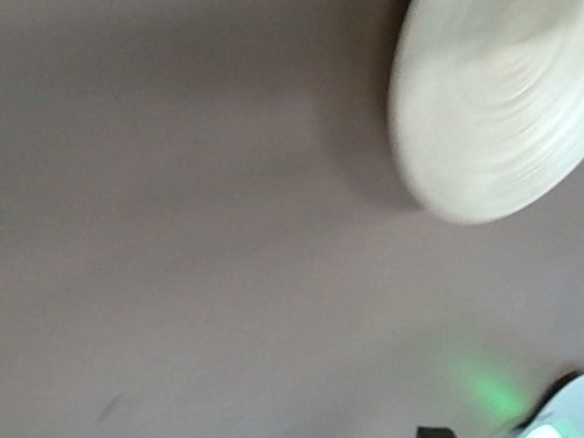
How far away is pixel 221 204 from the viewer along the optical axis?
1.570ft

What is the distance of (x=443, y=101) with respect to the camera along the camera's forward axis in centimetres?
52.8

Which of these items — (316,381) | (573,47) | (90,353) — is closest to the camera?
(90,353)

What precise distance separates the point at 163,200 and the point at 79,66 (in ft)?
0.352

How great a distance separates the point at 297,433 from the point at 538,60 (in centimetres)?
38.4

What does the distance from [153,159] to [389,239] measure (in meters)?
0.249

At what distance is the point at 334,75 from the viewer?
19.06 inches

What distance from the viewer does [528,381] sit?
92.9cm

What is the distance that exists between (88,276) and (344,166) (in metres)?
0.201

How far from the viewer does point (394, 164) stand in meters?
0.568

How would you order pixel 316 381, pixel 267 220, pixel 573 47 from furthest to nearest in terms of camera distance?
pixel 316 381 > pixel 573 47 > pixel 267 220

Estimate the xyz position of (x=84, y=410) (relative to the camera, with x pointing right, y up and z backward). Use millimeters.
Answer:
(-143, -133, -495)

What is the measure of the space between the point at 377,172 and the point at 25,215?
10.71 inches

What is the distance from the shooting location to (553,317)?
88.2 cm

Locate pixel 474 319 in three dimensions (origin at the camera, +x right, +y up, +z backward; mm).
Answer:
(189, -104, -769)

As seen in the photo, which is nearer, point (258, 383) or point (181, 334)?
point (181, 334)

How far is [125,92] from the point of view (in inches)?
15.60

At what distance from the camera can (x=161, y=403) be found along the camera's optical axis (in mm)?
538

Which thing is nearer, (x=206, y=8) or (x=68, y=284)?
(x=206, y=8)

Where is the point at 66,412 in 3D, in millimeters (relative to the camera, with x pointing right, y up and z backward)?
(-153, -131, -485)

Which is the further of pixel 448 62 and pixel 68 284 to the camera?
pixel 448 62

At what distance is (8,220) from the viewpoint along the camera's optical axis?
39.0cm

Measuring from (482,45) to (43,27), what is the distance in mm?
320
